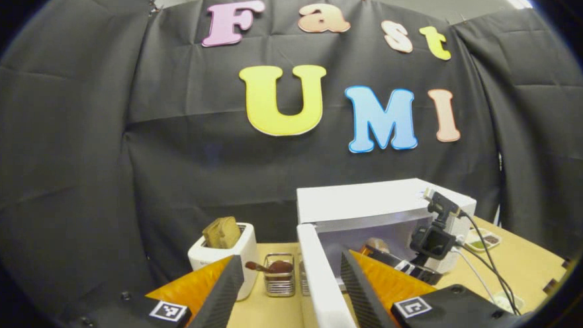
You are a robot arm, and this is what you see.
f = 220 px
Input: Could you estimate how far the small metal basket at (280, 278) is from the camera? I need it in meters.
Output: Looks like 0.451 meters.
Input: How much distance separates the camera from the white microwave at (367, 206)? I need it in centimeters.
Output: 44.2 centimeters from the camera.
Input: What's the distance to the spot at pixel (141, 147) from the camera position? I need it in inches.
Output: About 26.9 inches from the camera.
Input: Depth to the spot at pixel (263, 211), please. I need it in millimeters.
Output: Maybe 787 millimeters.
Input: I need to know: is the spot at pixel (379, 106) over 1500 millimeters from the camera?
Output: no
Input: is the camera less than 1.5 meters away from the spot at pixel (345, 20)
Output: yes
